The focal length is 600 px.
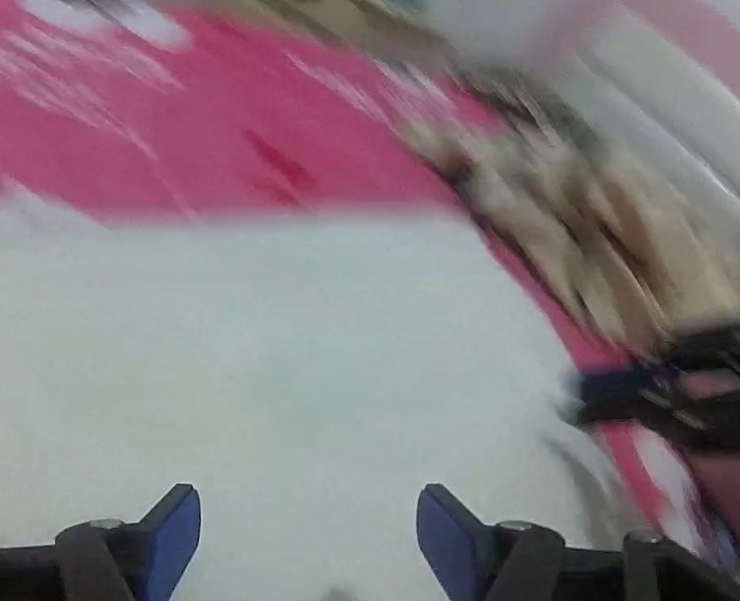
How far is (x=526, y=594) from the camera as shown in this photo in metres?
0.076

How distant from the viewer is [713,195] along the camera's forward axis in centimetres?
118.9

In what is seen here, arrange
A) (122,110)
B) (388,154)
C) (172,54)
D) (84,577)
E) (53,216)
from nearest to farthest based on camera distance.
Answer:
(84,577) → (53,216) → (122,110) → (172,54) → (388,154)

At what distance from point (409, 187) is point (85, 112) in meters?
0.330

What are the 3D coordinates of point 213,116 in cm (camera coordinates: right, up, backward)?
(-12.9, 15.7, -47.7)

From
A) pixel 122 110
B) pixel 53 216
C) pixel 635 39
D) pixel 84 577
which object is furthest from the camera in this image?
pixel 635 39

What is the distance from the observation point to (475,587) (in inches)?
3.91

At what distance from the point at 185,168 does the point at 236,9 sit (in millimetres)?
1432

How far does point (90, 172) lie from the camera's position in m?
0.331

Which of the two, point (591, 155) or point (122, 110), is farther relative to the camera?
point (591, 155)

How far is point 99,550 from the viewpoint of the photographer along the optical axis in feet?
0.267

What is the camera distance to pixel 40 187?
0.296 m

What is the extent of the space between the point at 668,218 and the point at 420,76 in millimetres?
603

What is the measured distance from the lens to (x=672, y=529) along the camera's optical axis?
391mm

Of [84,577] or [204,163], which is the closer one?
[84,577]

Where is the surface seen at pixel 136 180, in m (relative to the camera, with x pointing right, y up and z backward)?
(-0.143, 0.077, -0.348)

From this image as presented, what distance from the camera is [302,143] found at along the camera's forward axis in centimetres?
53.7

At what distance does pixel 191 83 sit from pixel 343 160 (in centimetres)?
16.0

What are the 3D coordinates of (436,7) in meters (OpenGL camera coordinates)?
(0.206, 0.861, -1.605)

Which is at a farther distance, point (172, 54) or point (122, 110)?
point (172, 54)

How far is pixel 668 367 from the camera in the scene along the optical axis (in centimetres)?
29.9

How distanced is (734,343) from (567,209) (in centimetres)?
33.3

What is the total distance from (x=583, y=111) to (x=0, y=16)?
1268 millimetres
